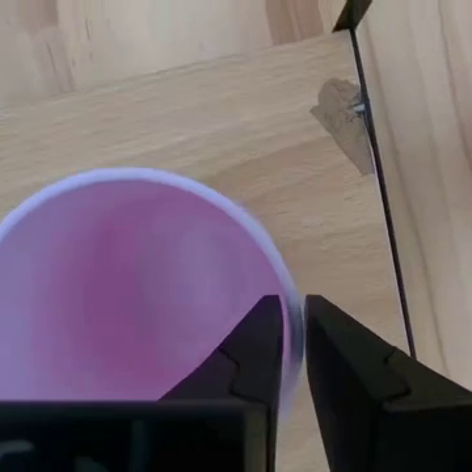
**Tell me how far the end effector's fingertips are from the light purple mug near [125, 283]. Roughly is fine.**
8 cm

